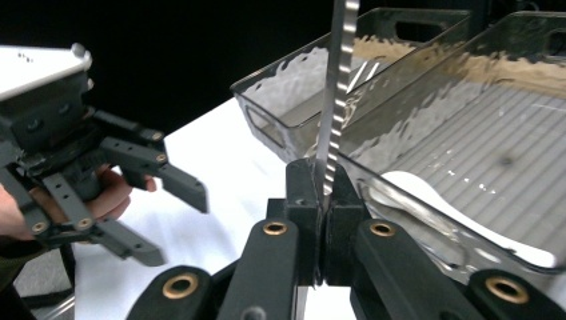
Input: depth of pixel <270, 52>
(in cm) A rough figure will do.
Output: 84 cm
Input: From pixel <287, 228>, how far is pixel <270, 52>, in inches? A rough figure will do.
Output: 33 in
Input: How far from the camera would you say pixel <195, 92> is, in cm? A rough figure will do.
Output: 77 cm
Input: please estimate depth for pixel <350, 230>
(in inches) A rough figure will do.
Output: 3 in
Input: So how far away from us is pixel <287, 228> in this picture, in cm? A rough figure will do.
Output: 7 cm
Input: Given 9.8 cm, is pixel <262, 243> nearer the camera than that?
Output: yep
